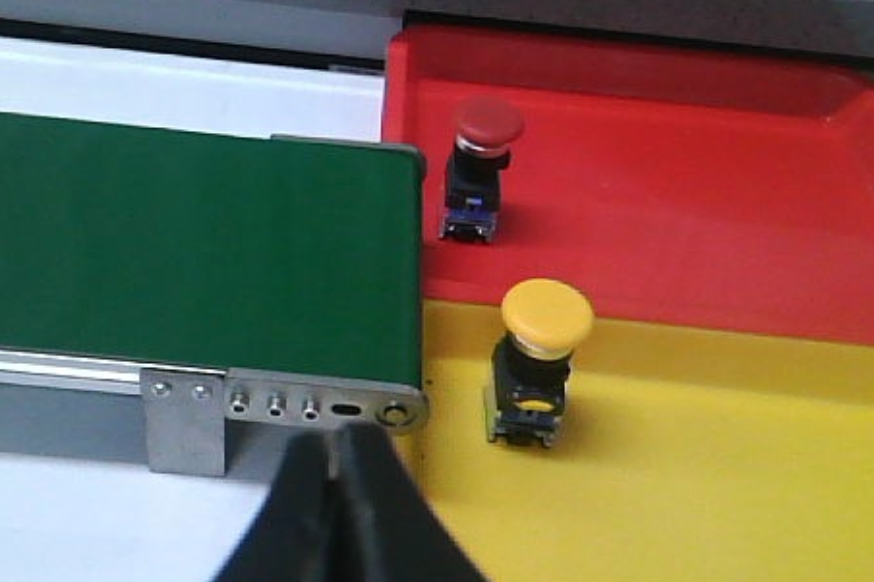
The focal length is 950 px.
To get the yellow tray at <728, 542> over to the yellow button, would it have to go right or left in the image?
left
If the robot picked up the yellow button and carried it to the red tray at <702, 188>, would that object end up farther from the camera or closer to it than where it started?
farther
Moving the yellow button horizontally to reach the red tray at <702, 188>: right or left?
right
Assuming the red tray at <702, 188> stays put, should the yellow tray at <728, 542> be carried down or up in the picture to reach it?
up
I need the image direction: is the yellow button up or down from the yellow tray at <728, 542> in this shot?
up
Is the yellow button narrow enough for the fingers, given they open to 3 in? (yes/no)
yes
